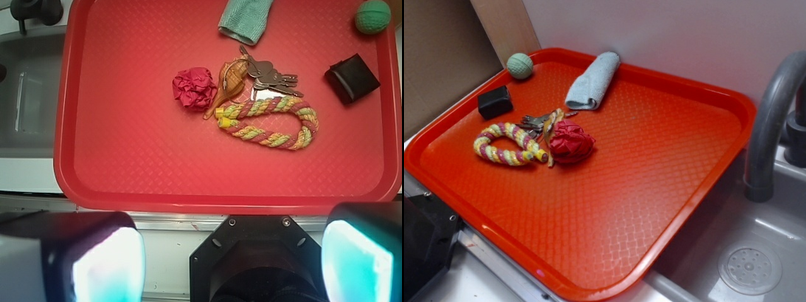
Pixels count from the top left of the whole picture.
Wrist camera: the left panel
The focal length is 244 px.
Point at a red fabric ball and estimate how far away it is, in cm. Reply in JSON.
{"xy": [194, 87], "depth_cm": 26.5}
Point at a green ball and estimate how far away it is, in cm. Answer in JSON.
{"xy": [372, 15], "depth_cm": 26.4}
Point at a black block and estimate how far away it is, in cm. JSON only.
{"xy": [353, 78], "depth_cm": 26.9}
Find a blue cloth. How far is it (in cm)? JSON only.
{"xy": [249, 0], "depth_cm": 28.7}
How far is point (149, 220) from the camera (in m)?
0.286
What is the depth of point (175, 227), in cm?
28.5
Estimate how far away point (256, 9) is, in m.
0.288
